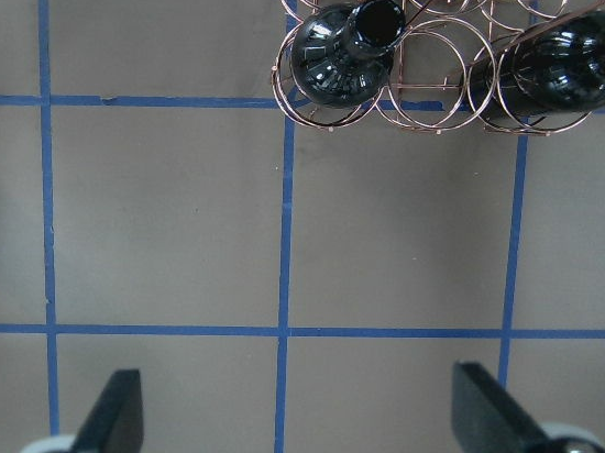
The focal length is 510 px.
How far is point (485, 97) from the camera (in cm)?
43.3
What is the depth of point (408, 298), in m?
0.537
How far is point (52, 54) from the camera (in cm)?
50.2
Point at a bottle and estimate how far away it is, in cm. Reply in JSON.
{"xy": [366, 43], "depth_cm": 25.5}
